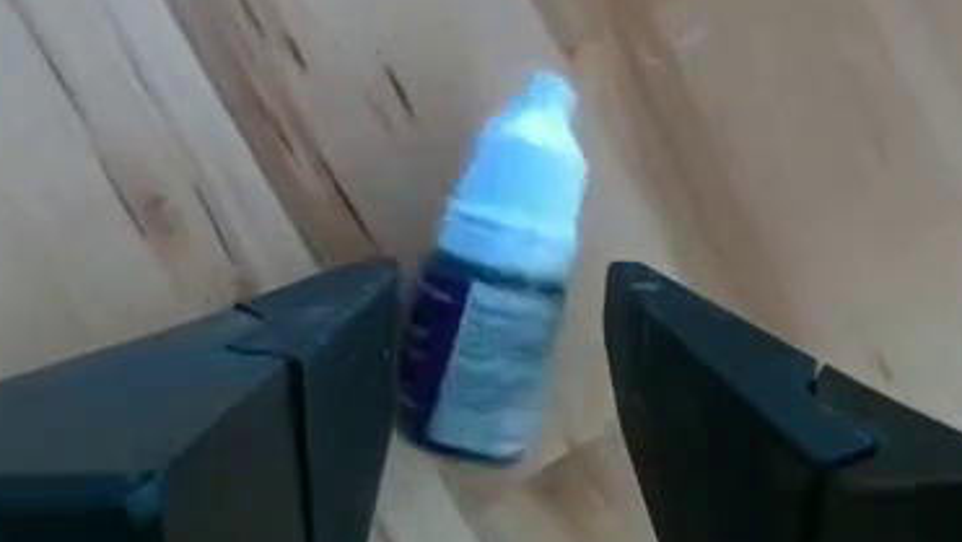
Estimate the white cap located at [517, 195]'s real width, not how big it looks in the image. (in inches) Return JSON.
Answer: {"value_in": 0.6}
What width must the gripper clear to close on the dark food coloring bottle, in inches? Return JSON.
Answer: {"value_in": 0.6}
Find the real distance, not the image one, between the dark food coloring bottle located at [488, 291] and the white cap located at [517, 195]. (in inches) Return JSON.
Answer: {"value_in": 0.5}
